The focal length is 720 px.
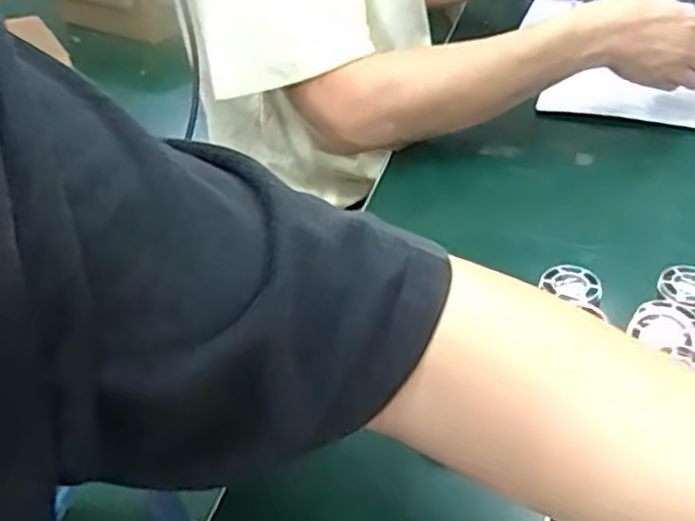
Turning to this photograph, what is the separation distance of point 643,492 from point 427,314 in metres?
0.098

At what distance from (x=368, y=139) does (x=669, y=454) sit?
0.420 meters

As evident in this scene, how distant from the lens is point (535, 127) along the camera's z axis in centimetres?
68.4

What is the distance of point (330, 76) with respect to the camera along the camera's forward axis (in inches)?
23.67

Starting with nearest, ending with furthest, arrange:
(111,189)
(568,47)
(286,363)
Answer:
1. (111,189)
2. (286,363)
3. (568,47)

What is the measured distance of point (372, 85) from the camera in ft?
1.943

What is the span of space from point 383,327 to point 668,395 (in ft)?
0.347

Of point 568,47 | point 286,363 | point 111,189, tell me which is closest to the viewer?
point 111,189

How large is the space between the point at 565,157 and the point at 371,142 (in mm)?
175

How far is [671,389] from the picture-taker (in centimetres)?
25.8

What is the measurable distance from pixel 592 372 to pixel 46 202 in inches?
7.54

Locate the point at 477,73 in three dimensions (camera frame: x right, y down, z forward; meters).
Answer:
(0.108, -0.156, 0.582)

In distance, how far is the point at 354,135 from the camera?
620mm

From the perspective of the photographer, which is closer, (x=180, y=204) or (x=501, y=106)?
(x=180, y=204)

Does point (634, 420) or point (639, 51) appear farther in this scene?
point (639, 51)

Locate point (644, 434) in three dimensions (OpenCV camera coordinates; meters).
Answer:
(0.105, 0.061, 0.254)

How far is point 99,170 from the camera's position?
233mm

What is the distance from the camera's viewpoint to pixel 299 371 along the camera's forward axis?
0.265 m

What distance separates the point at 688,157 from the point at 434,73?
25.1 centimetres

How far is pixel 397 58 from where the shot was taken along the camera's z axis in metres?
0.596

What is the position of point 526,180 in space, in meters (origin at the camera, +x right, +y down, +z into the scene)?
(0.156, -0.070, 0.617)

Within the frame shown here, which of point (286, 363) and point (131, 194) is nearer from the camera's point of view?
point (131, 194)

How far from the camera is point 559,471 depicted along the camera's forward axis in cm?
27.1
